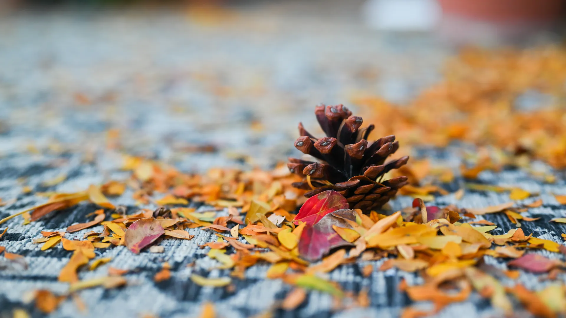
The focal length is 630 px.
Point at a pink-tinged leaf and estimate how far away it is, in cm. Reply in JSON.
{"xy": [325, 235], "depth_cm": 26.0}
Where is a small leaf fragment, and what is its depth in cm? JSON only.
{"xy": [210, 281], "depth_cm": 24.1}
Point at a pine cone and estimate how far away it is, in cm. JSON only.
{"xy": [347, 160], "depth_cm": 28.5}
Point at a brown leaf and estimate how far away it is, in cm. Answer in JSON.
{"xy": [142, 233], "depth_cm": 27.1}
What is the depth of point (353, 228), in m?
0.264
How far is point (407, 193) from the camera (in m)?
0.320
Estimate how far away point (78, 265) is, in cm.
24.9
